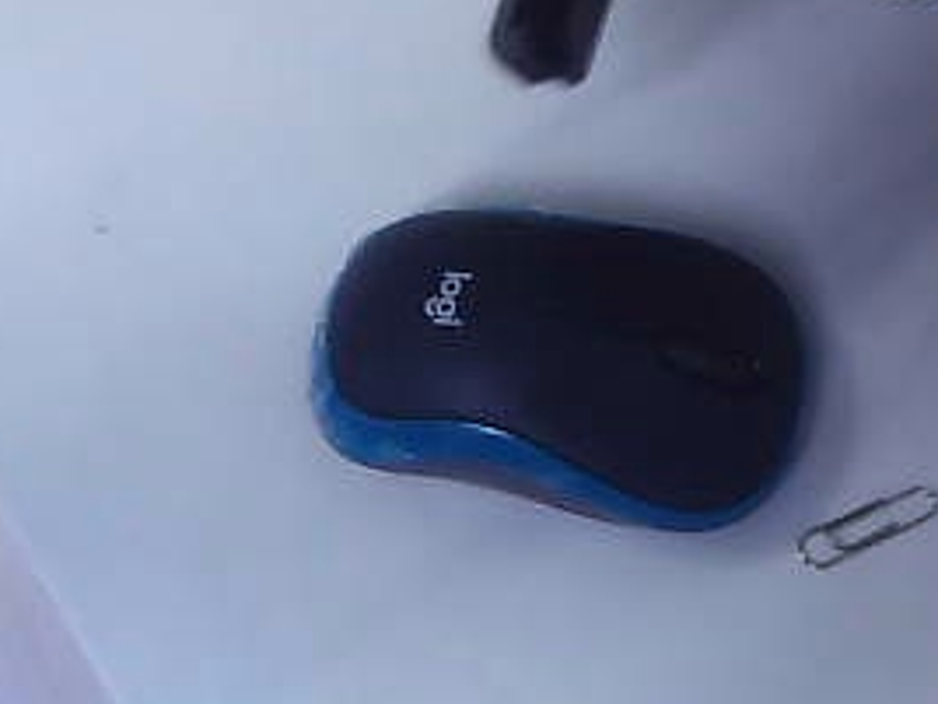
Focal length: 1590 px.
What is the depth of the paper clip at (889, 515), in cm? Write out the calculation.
Physical size ≈ 2.8 cm
Edge pixels: (803, 555), (937, 494)
Apparent size = √((937 − 803)² + (555 − 494)²) = 147 px
Distance from the camera = focal length × physical size / apparent size = 1590 × 2.8 / 147 = 30.3 cm
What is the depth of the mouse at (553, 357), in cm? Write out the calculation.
Physical size ≈ 9.3 cm
Edge pixels: (324, 312), (801, 407)
Apparent size = √((801 − 324)² + (407 − 312)²) = 486 px
Distance from the camera = focal length × physical size / apparent size = 1590 × 9.3 / 486 = 30.4 cm
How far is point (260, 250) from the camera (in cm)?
34.8
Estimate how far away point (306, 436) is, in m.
0.332
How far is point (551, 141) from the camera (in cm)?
34.6
